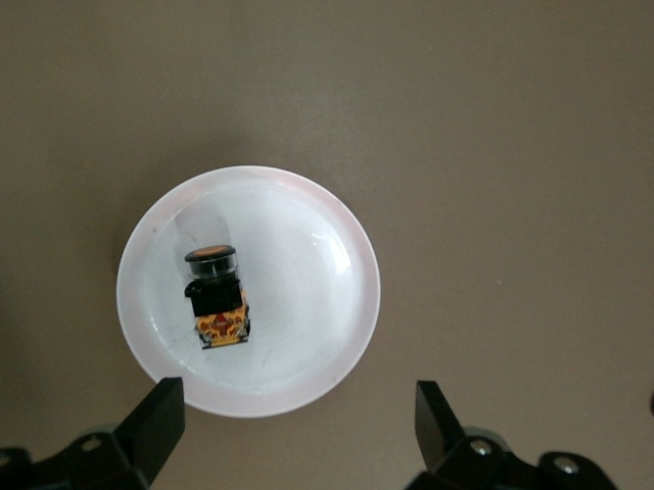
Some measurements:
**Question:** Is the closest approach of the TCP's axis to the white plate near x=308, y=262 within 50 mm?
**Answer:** Yep.

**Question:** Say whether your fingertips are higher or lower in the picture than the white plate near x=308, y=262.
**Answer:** Lower.

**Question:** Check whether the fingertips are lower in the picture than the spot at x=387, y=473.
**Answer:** Nope.

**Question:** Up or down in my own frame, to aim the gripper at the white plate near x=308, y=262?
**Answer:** Up.

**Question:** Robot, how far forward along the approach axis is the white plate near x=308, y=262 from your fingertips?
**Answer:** 130 mm.

